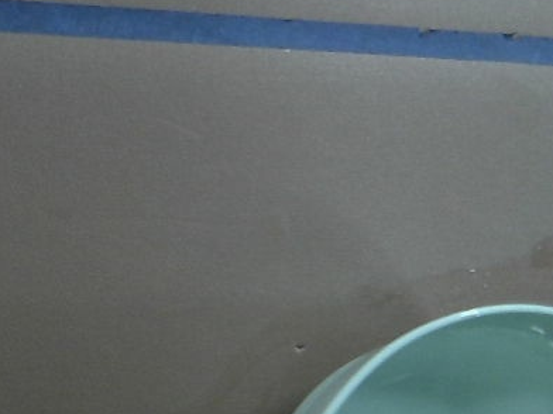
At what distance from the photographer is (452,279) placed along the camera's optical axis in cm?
20.9

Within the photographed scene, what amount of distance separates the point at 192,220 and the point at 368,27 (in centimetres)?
8.3

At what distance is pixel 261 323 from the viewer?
19.1 cm

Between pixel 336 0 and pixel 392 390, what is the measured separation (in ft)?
0.390

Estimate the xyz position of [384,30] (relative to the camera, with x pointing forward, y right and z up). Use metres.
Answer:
(0.211, 0.034, 0.056)

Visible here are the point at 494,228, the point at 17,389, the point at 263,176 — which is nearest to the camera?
the point at 17,389

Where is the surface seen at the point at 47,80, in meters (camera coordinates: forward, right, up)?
(0.180, -0.064, 0.036)

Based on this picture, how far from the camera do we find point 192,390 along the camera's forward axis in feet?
0.600

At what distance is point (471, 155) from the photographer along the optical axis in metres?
0.216

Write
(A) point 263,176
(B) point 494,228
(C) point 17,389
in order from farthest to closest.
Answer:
(B) point 494,228 → (A) point 263,176 → (C) point 17,389

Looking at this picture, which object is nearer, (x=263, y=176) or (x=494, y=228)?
(x=263, y=176)

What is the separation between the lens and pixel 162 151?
18.7cm

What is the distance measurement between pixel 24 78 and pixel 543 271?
17.0cm

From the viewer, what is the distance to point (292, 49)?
0.662 feet

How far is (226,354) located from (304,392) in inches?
1.01

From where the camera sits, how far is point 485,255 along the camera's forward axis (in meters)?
0.213

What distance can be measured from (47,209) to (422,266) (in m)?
0.113

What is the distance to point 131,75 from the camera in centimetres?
18.7

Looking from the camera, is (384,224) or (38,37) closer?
(38,37)

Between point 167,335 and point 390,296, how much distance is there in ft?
0.225

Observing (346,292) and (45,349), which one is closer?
(45,349)

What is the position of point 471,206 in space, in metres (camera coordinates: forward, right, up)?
(0.214, 0.061, 0.000)

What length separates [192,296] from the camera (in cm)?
18.5
